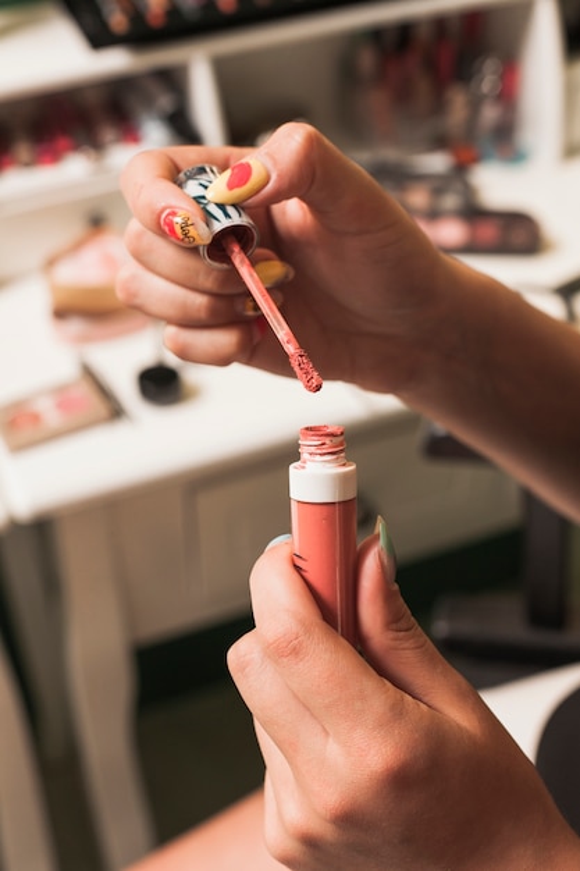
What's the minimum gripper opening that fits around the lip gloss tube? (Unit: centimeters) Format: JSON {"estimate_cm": 1.5}
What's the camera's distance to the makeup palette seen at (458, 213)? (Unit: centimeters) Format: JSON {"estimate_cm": 80.4}
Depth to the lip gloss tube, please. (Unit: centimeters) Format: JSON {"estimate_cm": 38.9}
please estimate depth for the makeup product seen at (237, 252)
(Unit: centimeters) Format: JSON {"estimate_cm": 45.0}
